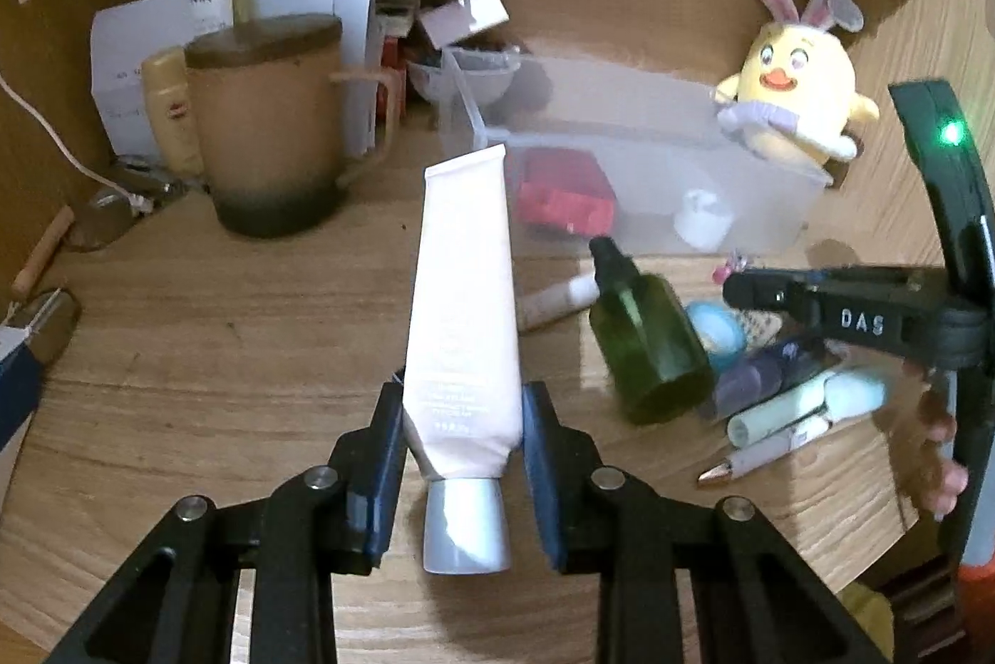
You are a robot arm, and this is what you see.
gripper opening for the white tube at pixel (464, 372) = 3.1 cm
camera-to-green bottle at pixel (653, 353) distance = 15.2 cm
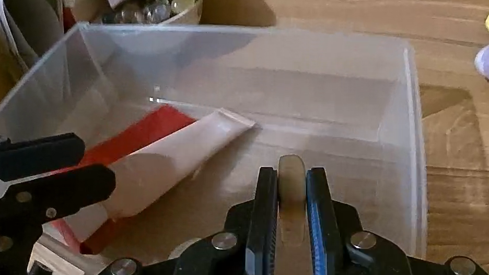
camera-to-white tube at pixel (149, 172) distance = 17.6 cm
